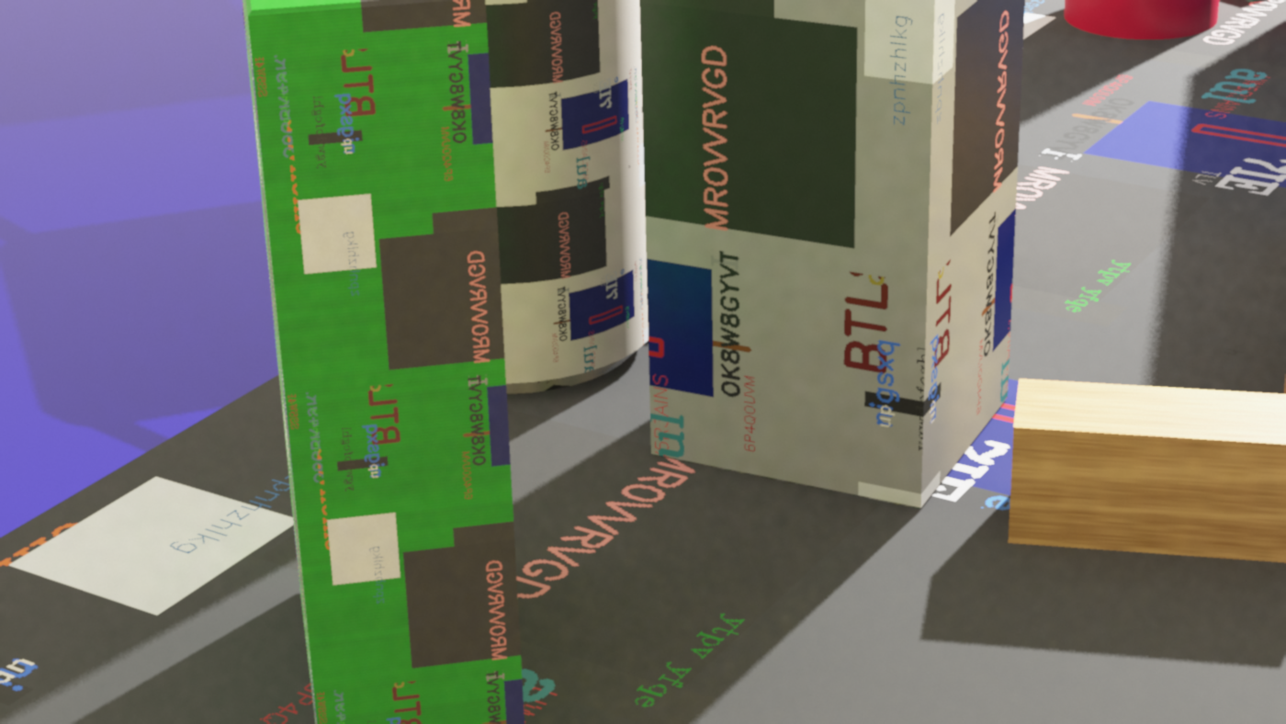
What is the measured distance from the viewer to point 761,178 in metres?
0.571

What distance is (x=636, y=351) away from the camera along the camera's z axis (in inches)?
26.64

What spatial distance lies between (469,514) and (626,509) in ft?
0.442

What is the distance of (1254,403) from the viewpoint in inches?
22.33

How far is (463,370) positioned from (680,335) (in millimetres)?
157

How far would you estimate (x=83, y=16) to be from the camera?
4079 millimetres

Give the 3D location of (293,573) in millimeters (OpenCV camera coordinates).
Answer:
(-83, 50, 567)

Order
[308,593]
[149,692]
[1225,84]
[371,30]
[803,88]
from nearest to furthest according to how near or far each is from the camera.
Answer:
[371,30] < [308,593] < [149,692] < [803,88] < [1225,84]

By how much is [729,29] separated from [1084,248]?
0.217m

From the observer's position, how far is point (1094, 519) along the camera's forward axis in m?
0.565

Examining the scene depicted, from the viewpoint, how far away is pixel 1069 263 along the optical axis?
2.385 ft

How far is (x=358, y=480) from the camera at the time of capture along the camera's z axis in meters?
0.454

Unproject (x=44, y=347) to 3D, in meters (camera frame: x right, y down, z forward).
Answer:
(-0.710, -0.017, 2.839)

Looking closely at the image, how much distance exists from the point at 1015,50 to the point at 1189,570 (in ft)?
0.446

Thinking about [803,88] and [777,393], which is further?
[777,393]

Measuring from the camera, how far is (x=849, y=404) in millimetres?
585

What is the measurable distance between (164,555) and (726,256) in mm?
154

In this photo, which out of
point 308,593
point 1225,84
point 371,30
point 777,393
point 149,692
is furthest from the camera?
point 1225,84

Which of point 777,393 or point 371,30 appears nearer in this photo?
point 371,30

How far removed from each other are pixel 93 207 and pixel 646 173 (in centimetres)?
278.1

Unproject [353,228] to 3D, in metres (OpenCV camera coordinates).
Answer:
(-0.052, -0.024, 0.432)

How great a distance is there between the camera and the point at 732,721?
50.6 centimetres
